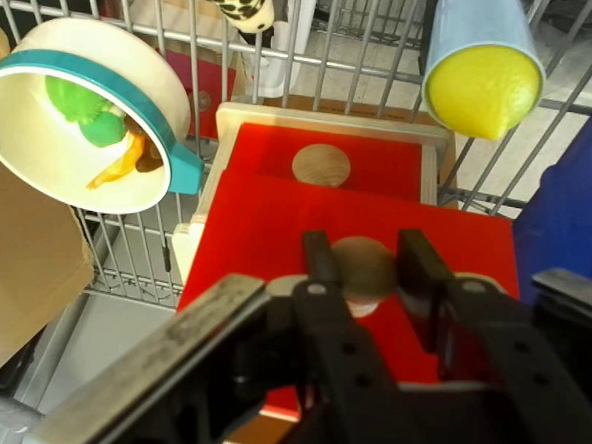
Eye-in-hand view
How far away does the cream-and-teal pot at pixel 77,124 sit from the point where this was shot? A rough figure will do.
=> 14 inches
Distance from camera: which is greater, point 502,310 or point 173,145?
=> point 173,145
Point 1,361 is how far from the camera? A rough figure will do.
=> 20 inches
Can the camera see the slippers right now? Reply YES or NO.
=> NO
